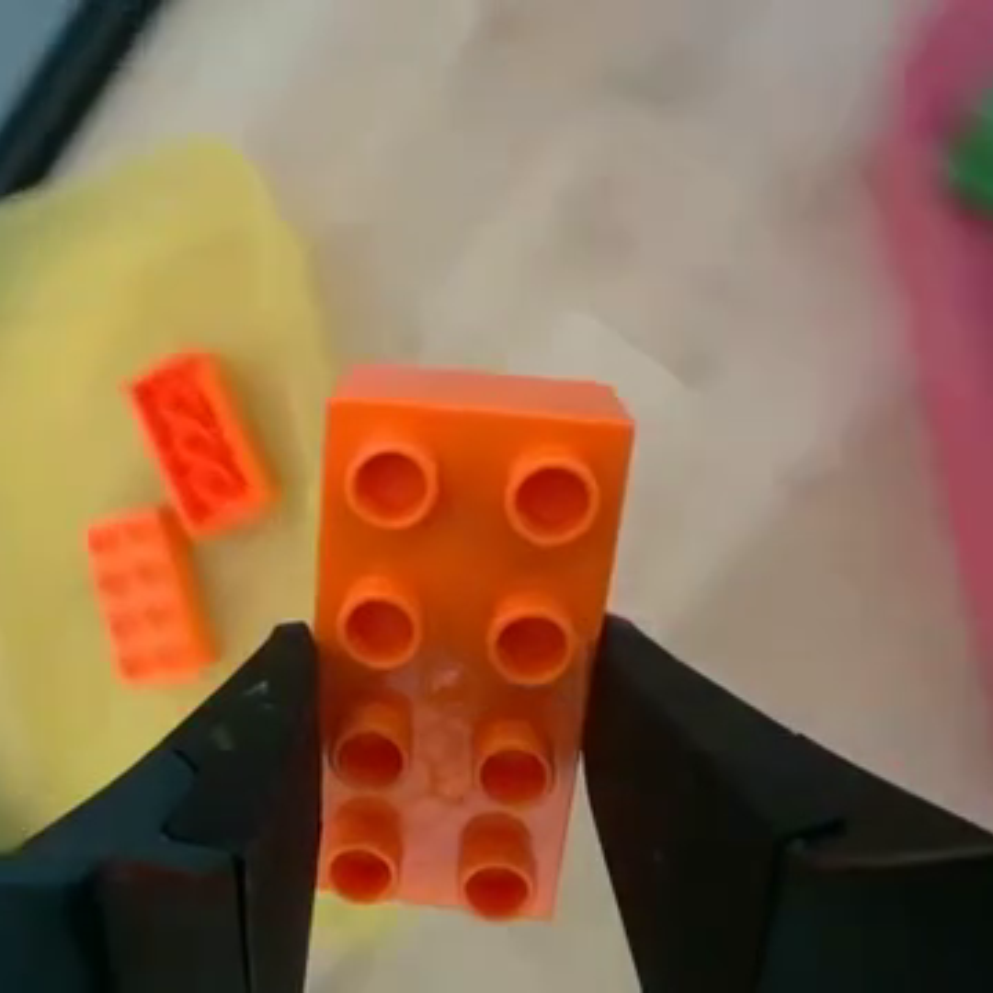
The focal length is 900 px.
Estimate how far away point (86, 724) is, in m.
0.362
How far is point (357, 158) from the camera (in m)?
0.332
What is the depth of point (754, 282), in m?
0.293
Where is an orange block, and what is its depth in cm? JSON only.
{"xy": [459, 635], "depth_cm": 9.5}
